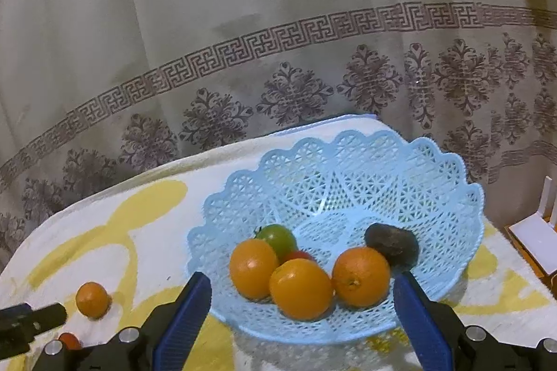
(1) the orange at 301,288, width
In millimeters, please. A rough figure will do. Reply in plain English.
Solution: It's about 36 mm across.
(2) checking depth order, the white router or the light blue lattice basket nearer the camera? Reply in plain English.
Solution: That's the light blue lattice basket.
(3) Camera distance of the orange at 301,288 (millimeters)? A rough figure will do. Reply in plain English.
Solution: About 166 mm from the camera.
